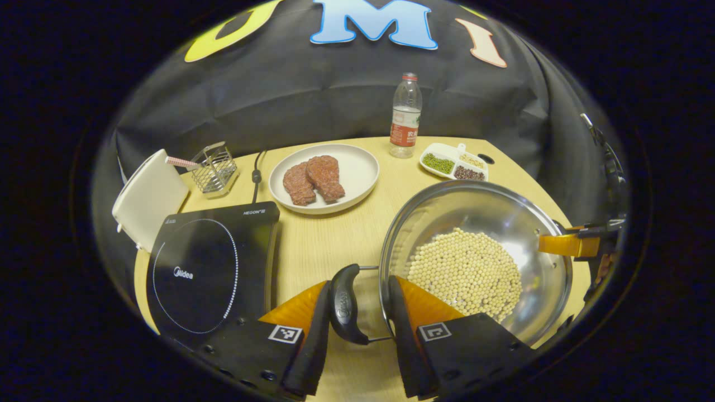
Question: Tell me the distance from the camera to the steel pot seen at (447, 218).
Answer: 21.4 centimetres

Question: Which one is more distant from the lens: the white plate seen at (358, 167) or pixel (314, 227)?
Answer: the white plate seen at (358, 167)

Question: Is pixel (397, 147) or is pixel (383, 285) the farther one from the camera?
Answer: pixel (397, 147)

